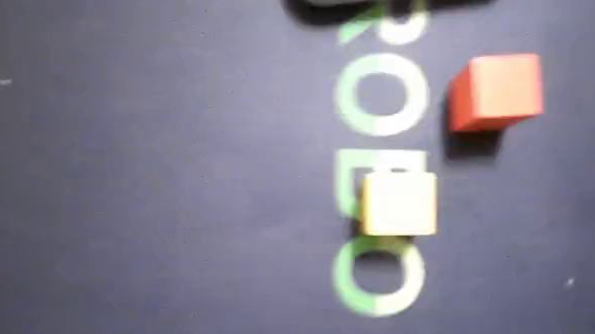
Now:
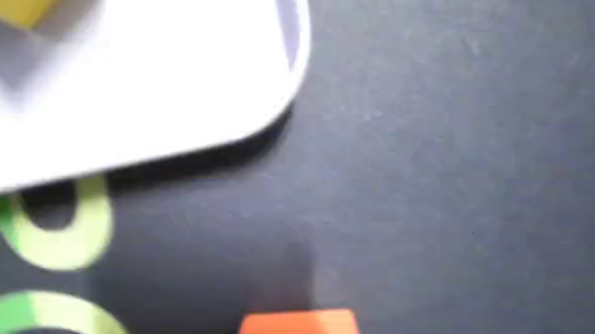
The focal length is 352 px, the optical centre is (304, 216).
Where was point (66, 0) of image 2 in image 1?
out of view
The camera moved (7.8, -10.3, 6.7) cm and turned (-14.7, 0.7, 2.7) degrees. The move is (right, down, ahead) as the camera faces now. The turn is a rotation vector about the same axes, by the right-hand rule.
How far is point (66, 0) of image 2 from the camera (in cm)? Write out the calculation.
Match in image 1: out of view, so can't triangulate
Depth ≈ 7.0 cm
